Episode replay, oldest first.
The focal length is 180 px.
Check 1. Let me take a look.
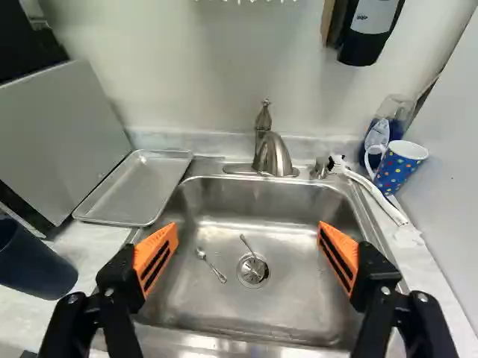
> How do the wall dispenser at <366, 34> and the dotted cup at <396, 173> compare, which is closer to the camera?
the wall dispenser
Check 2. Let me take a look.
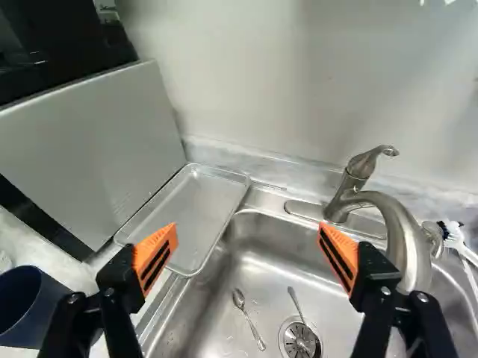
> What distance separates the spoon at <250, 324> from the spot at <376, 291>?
about 46.7 cm
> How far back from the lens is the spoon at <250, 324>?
about 45.5 cm
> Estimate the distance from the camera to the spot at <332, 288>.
about 48.9 cm
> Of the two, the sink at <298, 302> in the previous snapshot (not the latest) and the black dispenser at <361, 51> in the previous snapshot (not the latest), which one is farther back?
the sink
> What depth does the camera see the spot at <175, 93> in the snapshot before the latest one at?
about 53.6 cm
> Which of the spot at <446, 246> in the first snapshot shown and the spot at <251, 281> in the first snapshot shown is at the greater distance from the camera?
the spot at <251, 281> in the first snapshot shown
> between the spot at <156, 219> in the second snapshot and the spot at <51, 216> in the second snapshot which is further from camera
the spot at <156, 219> in the second snapshot
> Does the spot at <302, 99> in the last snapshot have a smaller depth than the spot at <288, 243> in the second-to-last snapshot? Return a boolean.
true
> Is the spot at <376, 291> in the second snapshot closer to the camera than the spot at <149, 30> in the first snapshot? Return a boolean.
true
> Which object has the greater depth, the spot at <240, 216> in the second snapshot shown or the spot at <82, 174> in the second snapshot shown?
the spot at <240, 216> in the second snapshot shown
